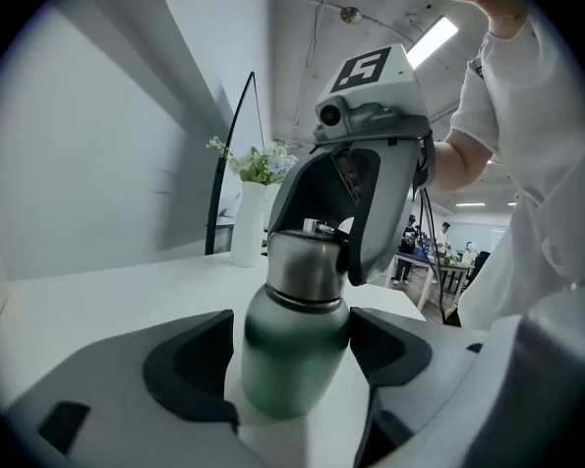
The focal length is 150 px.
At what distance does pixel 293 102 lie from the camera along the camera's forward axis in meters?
2.448

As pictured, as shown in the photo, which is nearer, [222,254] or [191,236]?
[222,254]

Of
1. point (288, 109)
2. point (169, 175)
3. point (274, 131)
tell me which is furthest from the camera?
point (274, 131)

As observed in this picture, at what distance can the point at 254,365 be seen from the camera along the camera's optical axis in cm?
7.8

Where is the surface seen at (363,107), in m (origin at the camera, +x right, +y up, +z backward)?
(0.054, 0.096, -0.086)

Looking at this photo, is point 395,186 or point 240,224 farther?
point 240,224

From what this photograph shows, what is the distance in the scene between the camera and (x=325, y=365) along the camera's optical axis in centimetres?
7.6

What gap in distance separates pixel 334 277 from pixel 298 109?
361.9cm

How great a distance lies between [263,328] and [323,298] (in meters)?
0.039

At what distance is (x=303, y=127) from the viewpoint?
3.364m

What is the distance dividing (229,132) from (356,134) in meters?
0.773

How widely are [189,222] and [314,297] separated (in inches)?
44.53

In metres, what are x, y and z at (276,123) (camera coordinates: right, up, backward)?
(-0.389, 2.784, -3.207)

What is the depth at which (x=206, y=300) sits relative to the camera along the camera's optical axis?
218mm

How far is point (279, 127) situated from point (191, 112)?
11.270 feet

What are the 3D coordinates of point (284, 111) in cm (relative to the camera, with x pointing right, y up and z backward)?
(-16.9, 272.9, -274.6)

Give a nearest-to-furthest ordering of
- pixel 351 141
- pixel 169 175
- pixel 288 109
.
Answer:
1. pixel 351 141
2. pixel 169 175
3. pixel 288 109

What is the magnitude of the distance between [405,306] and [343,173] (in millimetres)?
374

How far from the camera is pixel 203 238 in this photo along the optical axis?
46.27 inches

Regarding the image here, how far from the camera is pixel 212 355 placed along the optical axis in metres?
0.065

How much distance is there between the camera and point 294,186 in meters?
0.126

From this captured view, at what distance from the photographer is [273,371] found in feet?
0.238
